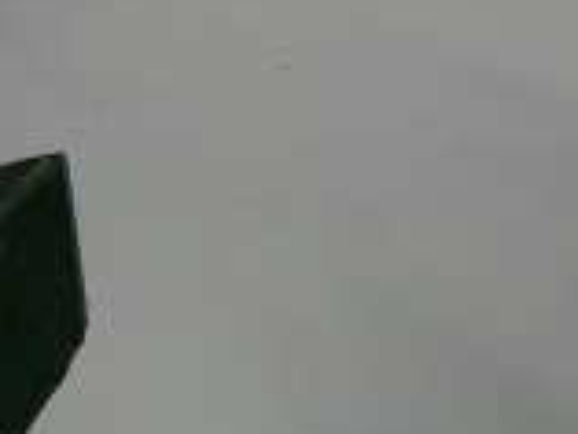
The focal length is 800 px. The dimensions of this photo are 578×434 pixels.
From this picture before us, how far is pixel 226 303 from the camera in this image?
22.2 cm

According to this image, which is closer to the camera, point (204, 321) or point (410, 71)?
point (204, 321)

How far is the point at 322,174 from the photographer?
9.64 inches

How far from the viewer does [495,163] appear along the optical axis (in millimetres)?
235

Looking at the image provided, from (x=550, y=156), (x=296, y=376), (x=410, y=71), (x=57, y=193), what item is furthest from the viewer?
(x=410, y=71)

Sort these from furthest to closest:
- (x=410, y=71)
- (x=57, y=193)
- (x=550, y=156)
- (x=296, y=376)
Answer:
(x=410, y=71)
(x=550, y=156)
(x=296, y=376)
(x=57, y=193)

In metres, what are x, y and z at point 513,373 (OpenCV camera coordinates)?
(0.055, 0.038, 0.193)

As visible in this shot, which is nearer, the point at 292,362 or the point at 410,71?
the point at 292,362

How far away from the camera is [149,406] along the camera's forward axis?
0.207 m

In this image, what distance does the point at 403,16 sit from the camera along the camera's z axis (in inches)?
11.26

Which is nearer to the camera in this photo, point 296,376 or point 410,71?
point 296,376

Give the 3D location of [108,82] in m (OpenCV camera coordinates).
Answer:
(-0.063, -0.048, 0.289)

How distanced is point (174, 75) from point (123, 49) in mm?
28

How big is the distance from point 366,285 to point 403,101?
0.235 ft

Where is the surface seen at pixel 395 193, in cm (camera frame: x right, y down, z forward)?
(3.2, -0.7, 23.5)

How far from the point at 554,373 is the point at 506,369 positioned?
0.011 metres

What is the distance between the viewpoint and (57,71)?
0.978 ft

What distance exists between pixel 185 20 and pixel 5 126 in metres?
0.075

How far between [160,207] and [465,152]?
94mm

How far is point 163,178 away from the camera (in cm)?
25.5

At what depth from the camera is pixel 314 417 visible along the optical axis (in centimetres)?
19.7

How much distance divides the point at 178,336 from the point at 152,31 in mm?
134

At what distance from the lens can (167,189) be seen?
25.2 cm
